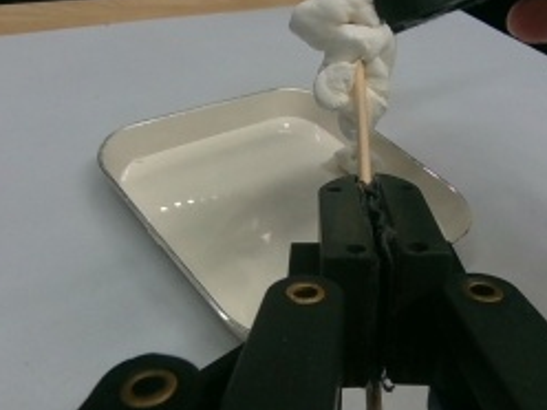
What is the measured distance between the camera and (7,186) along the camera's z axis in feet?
0.779

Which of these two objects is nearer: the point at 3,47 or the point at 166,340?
the point at 166,340

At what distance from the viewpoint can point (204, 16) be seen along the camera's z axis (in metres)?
0.416

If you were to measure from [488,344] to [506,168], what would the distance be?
11.37 inches

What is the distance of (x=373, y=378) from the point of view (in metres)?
0.084

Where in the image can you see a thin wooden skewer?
(360, 124)

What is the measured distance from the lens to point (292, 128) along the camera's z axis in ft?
1.002

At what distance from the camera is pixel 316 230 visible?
240 mm

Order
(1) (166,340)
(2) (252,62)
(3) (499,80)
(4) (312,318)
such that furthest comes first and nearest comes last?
(3) (499,80) > (2) (252,62) > (1) (166,340) > (4) (312,318)

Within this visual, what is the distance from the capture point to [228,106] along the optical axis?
286mm

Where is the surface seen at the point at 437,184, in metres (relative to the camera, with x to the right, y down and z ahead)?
(0.092, -0.012, 0.259)

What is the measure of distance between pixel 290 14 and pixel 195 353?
0.361m

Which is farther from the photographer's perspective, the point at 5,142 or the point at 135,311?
the point at 5,142

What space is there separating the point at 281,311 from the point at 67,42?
1.109 ft

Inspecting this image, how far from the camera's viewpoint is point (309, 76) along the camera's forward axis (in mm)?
366

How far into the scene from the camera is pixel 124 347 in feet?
0.604

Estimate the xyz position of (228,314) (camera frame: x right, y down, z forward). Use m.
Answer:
(-0.017, 0.043, 0.192)
